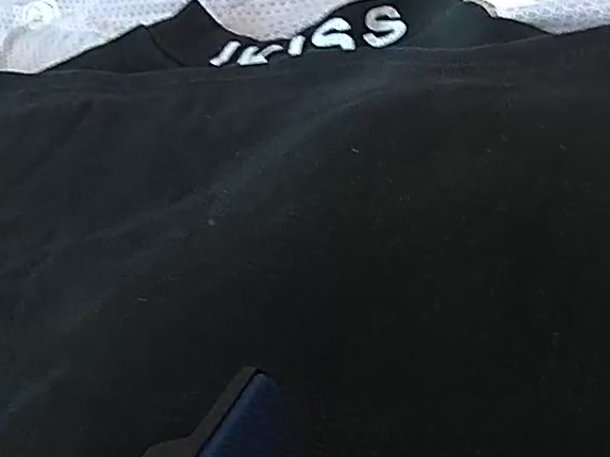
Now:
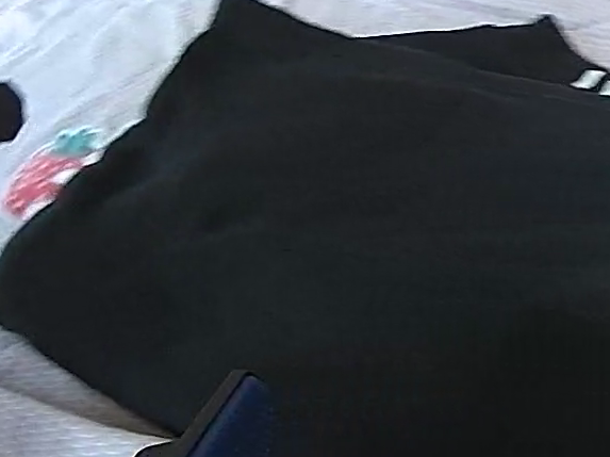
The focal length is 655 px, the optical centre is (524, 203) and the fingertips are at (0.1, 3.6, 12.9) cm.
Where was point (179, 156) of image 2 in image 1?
out of view
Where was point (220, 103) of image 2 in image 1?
out of view
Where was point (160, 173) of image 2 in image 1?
out of view
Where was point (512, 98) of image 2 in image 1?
[139, 94]
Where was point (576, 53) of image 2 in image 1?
[224, 29]
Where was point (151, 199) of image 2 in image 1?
out of view
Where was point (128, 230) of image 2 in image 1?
out of view
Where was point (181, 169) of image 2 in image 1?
out of view
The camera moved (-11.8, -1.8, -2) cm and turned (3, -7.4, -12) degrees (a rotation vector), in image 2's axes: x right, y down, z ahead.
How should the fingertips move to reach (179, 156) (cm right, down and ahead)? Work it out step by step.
Same point in image 1: out of view, so can't triangulate
Depth by eye ≈ 24.2 cm
Right of the camera ≈ -14.2 cm
Down from the camera ≈ -2.0 cm
Offset = (right, down, depth) − fingertips = (-14.2, -2.0, 24.2) − (0.1, 3.6, 12.9) = (-14.3, -5.6, 11.3) cm
Between the fingers? no
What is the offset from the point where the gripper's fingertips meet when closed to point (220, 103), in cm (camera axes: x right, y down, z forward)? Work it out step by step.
Same point in image 1: out of view, so can't triangulate
Depth by eye ≈ 26.3 cm
Right of the camera ≈ -13.3 cm
Down from the camera ≈ -4.4 cm
Offset = (right, down, depth) − fingertips = (-13.3, -4.4, 26.3) − (0.1, 3.6, 12.9) = (-13.4, -8.0, 13.4) cm
Between the fingers? no
